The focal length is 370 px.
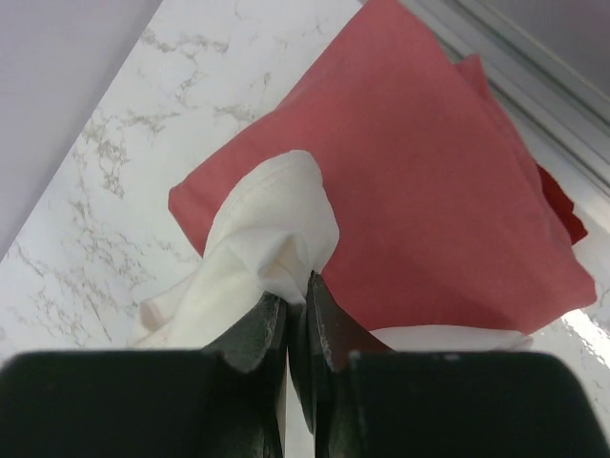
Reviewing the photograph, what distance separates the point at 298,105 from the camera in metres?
0.281

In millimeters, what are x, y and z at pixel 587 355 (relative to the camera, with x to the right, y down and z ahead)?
(208, 92, 270)

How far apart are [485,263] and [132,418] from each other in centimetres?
22.8

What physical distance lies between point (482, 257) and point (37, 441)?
0.232 m

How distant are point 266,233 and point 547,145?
10.60 inches

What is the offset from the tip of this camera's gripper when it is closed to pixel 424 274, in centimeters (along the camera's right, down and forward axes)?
(8.0, 0.8, 9.2)

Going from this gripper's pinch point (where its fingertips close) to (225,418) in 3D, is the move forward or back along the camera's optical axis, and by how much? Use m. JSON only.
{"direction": "back", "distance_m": 0.110}

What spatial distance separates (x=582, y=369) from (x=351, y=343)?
28.4 centimetres

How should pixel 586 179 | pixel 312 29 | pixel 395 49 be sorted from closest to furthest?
pixel 395 49
pixel 586 179
pixel 312 29

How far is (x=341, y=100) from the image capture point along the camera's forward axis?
0.263m

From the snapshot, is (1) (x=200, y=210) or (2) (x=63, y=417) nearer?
(2) (x=63, y=417)

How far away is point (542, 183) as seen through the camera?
0.837 ft

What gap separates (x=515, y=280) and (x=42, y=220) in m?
0.662

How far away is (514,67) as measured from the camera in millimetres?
308

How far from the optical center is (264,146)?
299 mm

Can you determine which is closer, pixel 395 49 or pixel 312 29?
pixel 395 49

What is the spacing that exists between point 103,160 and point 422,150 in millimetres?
460

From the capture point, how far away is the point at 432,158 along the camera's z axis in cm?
23.4

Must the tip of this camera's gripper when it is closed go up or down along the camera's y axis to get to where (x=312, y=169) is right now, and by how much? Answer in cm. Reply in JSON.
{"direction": "up", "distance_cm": 4.9}

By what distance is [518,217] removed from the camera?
214mm

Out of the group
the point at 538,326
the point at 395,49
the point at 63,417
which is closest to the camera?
the point at 63,417

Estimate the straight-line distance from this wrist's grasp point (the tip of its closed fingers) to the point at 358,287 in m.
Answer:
0.122

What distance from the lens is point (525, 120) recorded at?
0.304m

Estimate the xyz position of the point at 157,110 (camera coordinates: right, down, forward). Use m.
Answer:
(-0.185, -0.152, 0.472)

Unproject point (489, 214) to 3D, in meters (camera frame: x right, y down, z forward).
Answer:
(0.111, -0.009, 0.220)

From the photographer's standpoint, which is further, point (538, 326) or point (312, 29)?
point (312, 29)

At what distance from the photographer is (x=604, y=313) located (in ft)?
0.869
